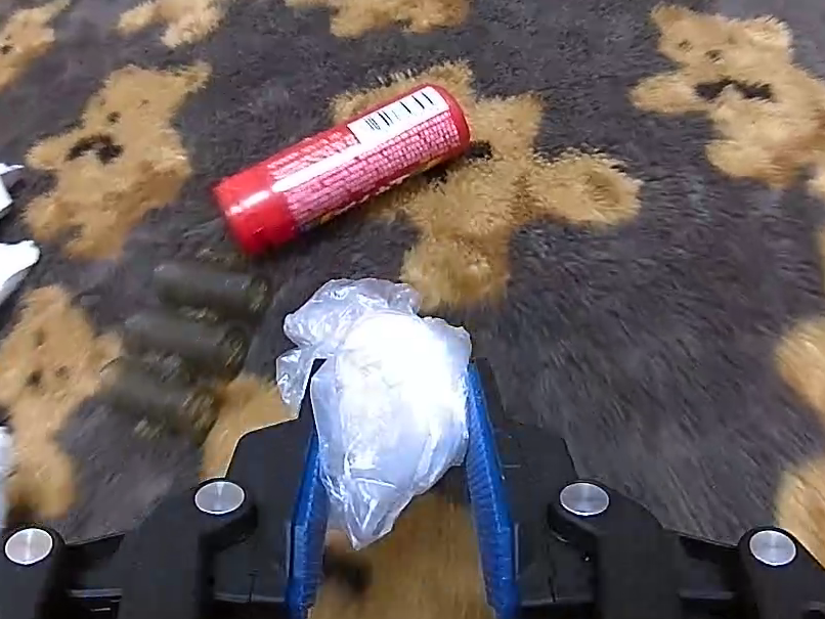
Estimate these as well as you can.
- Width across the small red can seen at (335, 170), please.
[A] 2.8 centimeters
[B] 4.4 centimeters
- A
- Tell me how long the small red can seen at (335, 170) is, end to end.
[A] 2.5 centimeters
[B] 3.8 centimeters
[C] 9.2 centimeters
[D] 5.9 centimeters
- C
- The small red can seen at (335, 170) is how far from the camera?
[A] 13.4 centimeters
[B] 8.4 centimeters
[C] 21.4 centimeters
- C
